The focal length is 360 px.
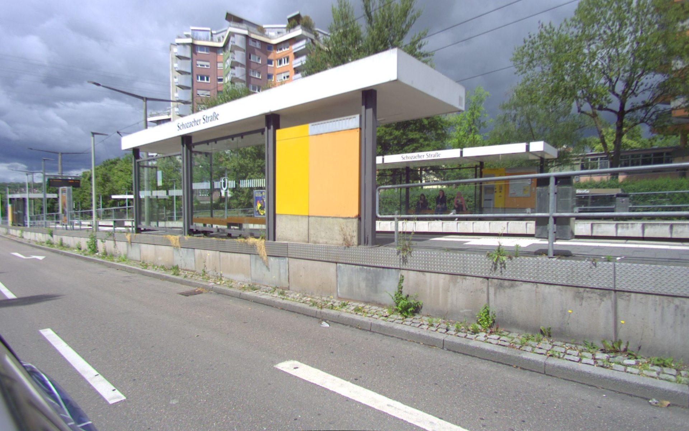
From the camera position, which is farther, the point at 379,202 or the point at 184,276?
the point at 184,276

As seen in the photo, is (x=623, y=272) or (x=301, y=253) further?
(x=301, y=253)

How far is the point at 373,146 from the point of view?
530 cm

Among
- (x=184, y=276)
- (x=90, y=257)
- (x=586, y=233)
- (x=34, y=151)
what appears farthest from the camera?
(x=34, y=151)

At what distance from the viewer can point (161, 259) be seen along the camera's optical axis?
10228 mm

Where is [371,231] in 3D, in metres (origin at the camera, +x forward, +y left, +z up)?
(5.38, -0.49, -0.25)

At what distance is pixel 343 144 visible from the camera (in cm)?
564

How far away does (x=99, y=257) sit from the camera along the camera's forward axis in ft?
42.8

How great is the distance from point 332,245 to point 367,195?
3.28 ft

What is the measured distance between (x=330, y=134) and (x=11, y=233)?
41937mm

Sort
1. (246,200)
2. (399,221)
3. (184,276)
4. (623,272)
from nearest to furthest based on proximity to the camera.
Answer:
(623,272)
(399,221)
(184,276)
(246,200)

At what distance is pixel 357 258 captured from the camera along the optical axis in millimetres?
5438

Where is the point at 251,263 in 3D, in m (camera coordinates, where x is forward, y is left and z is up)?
(7.24, 1.77, -0.96)

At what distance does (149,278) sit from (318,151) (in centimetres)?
591

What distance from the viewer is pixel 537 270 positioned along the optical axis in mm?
3807

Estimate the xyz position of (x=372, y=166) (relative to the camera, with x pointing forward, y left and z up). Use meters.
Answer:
(5.31, -0.50, 0.70)

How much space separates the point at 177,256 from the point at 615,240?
934 centimetres

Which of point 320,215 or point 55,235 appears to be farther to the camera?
point 55,235

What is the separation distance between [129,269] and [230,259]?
4463mm

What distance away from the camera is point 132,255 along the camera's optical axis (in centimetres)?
1168

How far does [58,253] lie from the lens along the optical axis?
53.7 feet

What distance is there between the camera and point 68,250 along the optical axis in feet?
53.5

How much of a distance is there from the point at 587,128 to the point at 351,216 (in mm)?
34289
